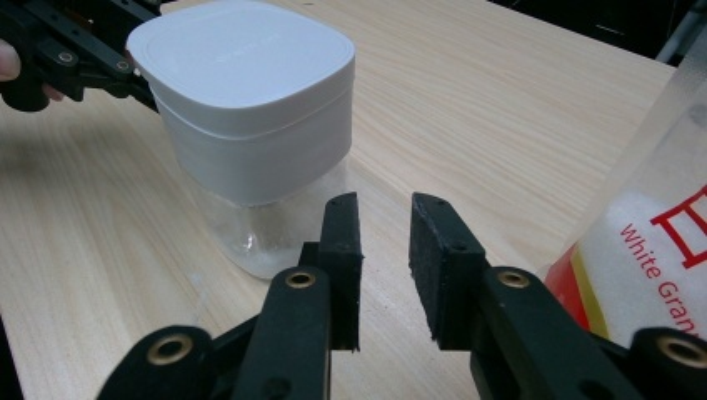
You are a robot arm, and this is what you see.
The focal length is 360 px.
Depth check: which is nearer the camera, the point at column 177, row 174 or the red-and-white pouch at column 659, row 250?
The red-and-white pouch at column 659, row 250 is in front.
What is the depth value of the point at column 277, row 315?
About 6.1cm.
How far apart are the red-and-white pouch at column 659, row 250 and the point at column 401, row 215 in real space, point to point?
It comes to 14.1cm.
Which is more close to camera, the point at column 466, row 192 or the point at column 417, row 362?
The point at column 417, row 362 is closest.
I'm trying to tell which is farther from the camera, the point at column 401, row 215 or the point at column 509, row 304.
Farther: the point at column 401, row 215
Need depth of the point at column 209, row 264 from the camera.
20.6cm, roughly.
